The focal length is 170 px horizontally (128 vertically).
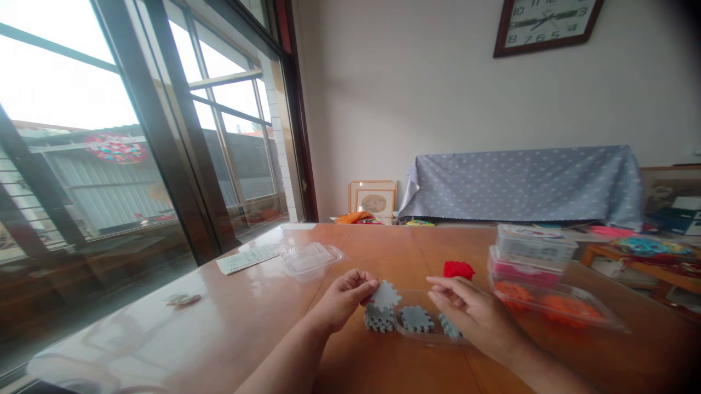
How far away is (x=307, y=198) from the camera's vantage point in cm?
166.8

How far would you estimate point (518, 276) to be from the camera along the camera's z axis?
0.428m

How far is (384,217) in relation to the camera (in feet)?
5.363

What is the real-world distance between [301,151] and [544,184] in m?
1.936

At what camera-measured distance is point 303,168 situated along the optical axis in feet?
5.216

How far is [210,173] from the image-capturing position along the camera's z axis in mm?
807

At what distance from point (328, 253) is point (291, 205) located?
1.472m

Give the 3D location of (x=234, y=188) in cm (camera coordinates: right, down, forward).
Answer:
(-179.7, -27.3, 266.8)

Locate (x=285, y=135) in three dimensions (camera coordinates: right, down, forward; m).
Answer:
(-0.571, -0.765, 1.501)

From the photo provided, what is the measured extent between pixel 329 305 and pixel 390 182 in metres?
1.560

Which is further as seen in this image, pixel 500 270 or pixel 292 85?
pixel 292 85

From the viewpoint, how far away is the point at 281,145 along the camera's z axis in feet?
5.271

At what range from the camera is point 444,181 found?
4.653 feet

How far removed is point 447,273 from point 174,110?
3.916 feet

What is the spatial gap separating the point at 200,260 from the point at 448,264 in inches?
39.89

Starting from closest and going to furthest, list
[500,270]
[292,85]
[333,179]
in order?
[500,270], [292,85], [333,179]

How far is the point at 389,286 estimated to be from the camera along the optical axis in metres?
0.333

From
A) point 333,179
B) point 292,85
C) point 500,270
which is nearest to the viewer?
point 500,270

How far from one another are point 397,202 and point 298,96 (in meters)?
1.453

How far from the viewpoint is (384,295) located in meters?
0.323

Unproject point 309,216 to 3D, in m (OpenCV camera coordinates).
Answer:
(-0.428, 0.191, 1.770)

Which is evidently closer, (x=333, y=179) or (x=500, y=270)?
(x=500, y=270)
